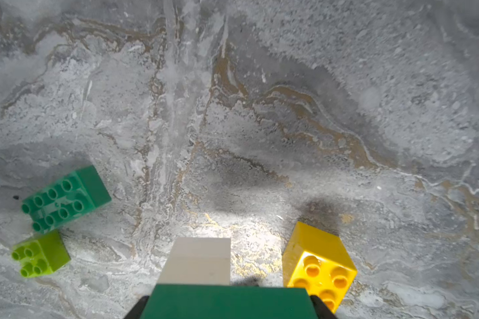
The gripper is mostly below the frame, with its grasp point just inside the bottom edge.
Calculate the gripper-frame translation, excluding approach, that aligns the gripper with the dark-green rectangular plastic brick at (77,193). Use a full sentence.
Pointing the fingers straight at the dark-green rectangular plastic brick at (77,193) calls for a shift of 11.9 centimeters left and 0.4 centimeters up.
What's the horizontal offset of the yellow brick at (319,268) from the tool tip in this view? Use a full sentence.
Relative to the jaws, the side-to-side position of the yellow brick at (319,268) is 5.1 centimeters right.
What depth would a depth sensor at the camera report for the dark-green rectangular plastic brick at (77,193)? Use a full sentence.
The distance from the camera to the dark-green rectangular plastic brick at (77,193) is 17.2 centimeters.
